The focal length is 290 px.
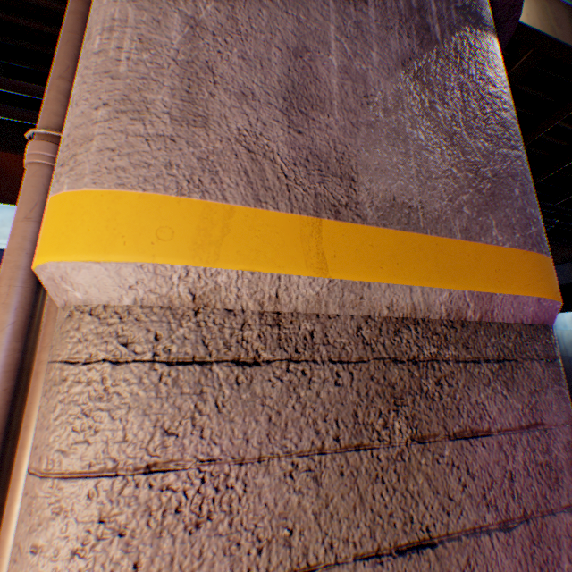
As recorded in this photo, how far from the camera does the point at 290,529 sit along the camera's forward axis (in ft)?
3.74

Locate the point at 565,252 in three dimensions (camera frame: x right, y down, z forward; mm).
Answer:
(9354, -1122, 9578)

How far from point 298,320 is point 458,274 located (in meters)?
1.02

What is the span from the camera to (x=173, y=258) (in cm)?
120

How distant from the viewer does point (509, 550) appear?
4.64ft

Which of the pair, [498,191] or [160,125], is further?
[498,191]

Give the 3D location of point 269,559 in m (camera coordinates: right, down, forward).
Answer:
(-0.06, 1.05, 1.09)

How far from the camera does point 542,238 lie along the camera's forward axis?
2074mm

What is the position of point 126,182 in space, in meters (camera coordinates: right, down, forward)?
(-0.69, -0.44, 1.23)

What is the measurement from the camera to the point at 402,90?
6.28 ft

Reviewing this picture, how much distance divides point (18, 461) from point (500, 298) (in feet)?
9.84

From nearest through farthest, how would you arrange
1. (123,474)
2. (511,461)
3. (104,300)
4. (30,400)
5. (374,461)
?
(123,474) → (104,300) → (374,461) → (511,461) → (30,400)

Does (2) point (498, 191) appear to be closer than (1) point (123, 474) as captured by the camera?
No

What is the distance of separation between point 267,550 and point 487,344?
5.07ft

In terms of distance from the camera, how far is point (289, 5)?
5.82 ft

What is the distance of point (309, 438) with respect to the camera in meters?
1.25

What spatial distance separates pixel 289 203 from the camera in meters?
1.43

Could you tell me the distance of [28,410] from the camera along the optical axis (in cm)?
171

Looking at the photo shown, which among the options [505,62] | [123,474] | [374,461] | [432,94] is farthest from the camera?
[505,62]

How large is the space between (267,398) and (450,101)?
235 cm

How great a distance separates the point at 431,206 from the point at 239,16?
5.11 ft

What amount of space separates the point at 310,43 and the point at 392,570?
277 centimetres

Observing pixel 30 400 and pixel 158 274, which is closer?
pixel 158 274
